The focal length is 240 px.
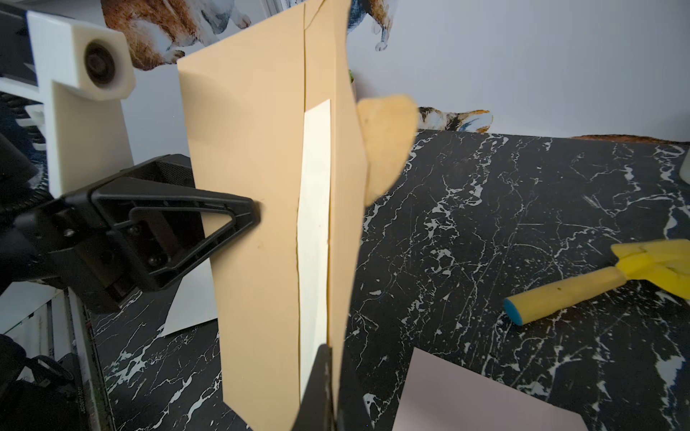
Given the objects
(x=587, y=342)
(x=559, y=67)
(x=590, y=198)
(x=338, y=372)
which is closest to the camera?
(x=338, y=372)

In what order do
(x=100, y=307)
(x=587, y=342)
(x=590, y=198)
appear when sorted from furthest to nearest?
(x=590, y=198) > (x=587, y=342) > (x=100, y=307)

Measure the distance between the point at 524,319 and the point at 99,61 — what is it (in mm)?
353

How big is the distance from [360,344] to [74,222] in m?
0.26

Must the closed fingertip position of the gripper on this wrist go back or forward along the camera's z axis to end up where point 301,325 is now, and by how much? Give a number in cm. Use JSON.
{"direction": "forward", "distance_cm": 2.8}

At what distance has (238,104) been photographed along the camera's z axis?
13.7 centimetres

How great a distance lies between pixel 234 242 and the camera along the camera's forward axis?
146mm

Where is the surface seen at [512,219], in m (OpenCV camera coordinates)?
(0.245, 0.002, 0.331)

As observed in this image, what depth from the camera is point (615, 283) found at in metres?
0.22

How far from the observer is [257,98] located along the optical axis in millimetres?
130

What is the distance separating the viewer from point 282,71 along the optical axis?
4.63 inches

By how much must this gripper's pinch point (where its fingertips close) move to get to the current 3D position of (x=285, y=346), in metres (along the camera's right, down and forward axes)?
(-0.027, 0.015, 0.036)

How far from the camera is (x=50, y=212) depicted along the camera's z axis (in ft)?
0.37

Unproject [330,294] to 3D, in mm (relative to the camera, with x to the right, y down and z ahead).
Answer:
(-2, 27, 93)

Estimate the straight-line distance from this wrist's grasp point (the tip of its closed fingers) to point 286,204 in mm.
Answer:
71

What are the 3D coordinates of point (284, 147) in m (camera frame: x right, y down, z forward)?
(-0.026, -0.034, 0.126)

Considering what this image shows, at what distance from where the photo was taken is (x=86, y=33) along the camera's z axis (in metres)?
0.11

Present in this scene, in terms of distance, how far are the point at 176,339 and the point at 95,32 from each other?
0.35 meters

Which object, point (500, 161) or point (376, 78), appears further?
point (376, 78)

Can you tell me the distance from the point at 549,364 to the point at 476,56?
47.6 centimetres

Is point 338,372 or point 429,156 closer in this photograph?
point 338,372

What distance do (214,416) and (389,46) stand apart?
2.198 ft

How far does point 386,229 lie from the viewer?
380mm

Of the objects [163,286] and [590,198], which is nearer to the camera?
[163,286]

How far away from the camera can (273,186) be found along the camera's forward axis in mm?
131

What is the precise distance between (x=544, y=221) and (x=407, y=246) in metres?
0.18

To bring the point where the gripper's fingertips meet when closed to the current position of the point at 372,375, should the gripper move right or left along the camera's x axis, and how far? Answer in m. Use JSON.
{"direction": "right", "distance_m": 0.038}
